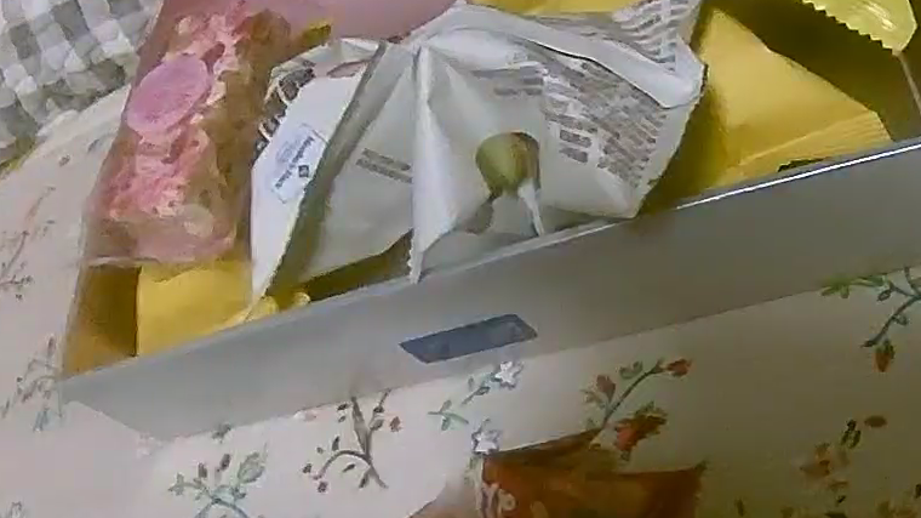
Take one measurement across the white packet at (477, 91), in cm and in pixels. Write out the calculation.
True span ~ 5.2 cm
Edge pixels: (465, 3), (499, 244)
Span in pixels = sqrt((499 - 465)**2 + (244 - 3)**2) = 243 px
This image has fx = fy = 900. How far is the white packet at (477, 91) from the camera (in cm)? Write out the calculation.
Distance from the camera = focal length * true span / span in pixels = 900 * 5.2 / 243 = 19.3 cm
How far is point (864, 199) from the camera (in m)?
0.18
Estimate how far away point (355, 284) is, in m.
0.25
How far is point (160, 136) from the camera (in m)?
0.21
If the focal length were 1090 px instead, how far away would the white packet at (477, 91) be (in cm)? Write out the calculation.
Distance from the camera = focal length * true span / span in pixels = 1090 * 5.2 / 243 = 23.3 cm
